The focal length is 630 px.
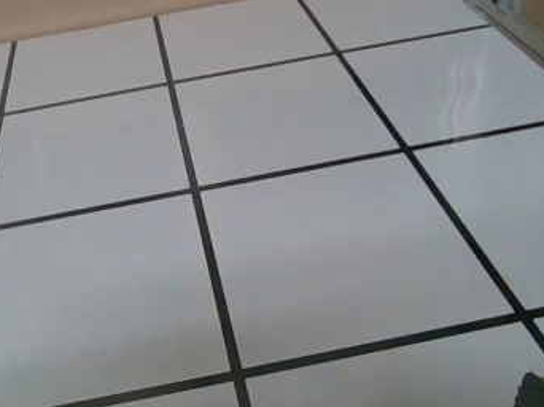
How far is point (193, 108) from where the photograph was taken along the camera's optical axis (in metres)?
0.338

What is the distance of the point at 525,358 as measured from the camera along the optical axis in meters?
0.214

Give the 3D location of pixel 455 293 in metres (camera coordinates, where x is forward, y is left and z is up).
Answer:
(0.236, -0.065, -0.032)

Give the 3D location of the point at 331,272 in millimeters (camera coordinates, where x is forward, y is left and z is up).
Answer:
(245, -22, -26)

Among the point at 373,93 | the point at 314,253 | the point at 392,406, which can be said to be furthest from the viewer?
the point at 373,93

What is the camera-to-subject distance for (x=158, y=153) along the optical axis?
0.309 meters

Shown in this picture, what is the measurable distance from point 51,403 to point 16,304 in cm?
5.0

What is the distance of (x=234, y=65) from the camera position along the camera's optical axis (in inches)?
14.56

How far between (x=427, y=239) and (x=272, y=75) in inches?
5.79

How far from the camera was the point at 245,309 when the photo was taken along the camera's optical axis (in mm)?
233

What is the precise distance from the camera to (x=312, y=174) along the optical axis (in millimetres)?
290

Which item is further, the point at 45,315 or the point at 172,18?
the point at 172,18

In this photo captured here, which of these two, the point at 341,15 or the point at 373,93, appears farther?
the point at 341,15

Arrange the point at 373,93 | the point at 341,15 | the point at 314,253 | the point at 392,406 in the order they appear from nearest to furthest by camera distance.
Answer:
the point at 392,406 → the point at 314,253 → the point at 373,93 → the point at 341,15

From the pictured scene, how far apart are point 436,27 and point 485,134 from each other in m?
0.111

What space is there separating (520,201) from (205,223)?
0.130m

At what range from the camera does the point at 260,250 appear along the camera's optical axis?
0.255m

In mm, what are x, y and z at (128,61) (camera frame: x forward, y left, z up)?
(383, 90, 89)

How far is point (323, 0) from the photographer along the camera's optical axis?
431mm

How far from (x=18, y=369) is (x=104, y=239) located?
68 mm

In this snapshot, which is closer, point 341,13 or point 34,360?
point 34,360

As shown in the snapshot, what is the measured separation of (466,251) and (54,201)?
179mm

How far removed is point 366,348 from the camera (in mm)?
219
